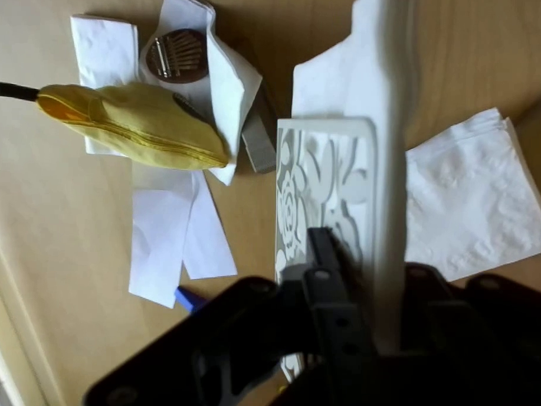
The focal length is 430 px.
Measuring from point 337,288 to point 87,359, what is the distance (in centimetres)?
75.5

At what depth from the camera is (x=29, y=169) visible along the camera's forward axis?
601mm

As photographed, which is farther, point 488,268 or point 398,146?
point 488,268

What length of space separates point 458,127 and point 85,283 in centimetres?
56.6

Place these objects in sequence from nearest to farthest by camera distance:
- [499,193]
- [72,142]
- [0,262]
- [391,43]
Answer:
[391,43], [499,193], [72,142], [0,262]

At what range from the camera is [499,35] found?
0.40 m

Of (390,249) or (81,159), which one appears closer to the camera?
(390,249)

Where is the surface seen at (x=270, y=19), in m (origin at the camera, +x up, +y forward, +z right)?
(0.186, 0.438, 0.000)

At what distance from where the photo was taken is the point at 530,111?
1.363 feet

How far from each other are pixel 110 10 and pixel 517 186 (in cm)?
46.1

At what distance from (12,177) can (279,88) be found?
415 millimetres

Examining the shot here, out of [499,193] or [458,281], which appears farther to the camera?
[458,281]

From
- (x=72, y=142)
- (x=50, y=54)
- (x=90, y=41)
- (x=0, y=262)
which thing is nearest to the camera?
(x=90, y=41)

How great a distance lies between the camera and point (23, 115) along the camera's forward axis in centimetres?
56.4

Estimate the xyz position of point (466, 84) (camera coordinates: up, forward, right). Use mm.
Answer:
(115, 420, 189)

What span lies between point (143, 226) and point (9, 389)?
476 mm

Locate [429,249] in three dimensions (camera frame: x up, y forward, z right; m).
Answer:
(-0.053, 0.484, 0.177)

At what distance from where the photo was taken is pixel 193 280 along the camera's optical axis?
61.1cm

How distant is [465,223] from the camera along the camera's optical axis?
1.494 feet

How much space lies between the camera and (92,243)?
0.63 meters

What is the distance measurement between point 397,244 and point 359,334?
36mm

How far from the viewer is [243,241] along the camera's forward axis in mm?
563

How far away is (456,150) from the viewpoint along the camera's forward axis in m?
0.41
